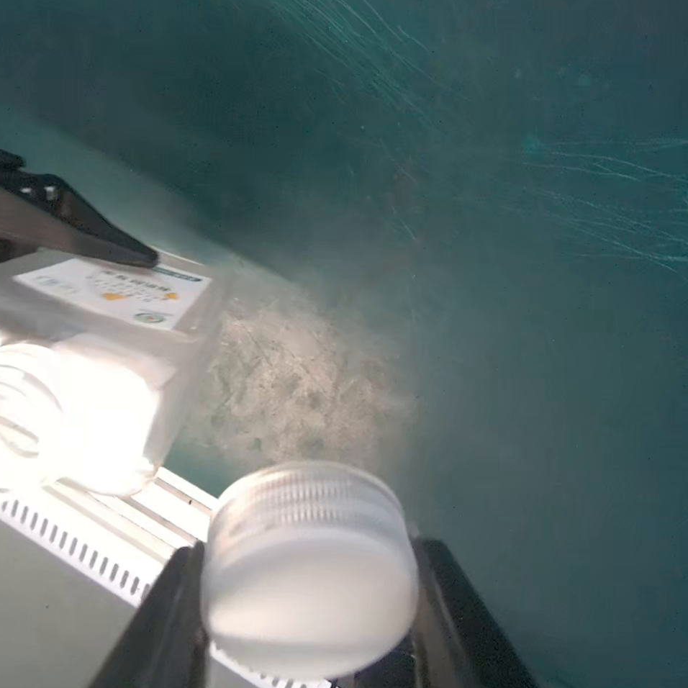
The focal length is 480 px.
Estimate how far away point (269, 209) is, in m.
0.365
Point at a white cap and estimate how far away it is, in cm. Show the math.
Location: (312, 580)
Opposite edges: (309, 461), (309, 679)
Apparent size = 679 - 461 = 218 px
Real size ≈ 3.6 cm
Distance = focal length × real size / apparent size = 480 × 3.6 / 218 = 7.9 cm
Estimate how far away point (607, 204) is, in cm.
31.4
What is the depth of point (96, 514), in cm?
43.8
